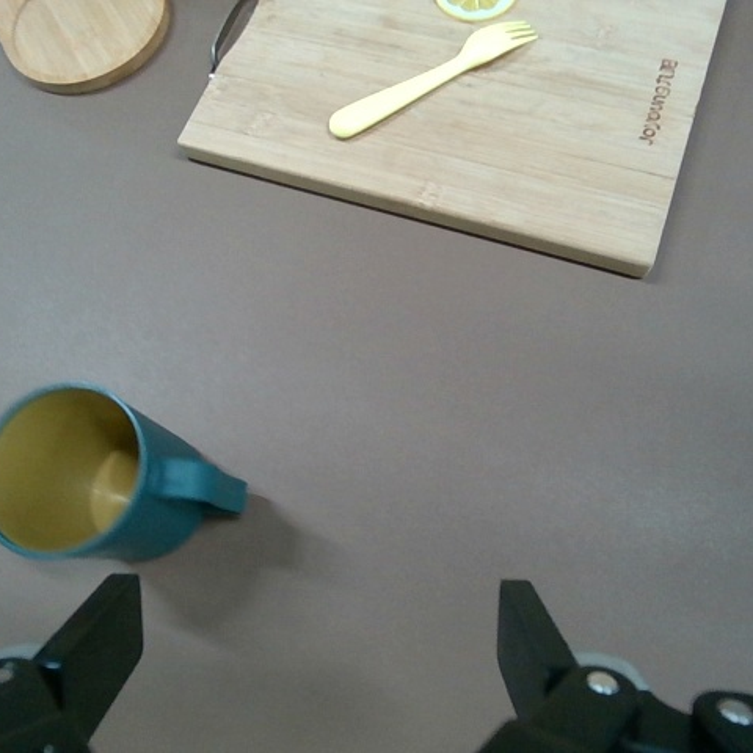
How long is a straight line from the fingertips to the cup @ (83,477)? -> 23.7 cm
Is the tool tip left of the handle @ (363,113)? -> yes
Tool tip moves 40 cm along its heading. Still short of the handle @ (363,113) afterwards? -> no
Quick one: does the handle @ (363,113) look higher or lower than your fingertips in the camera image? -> higher
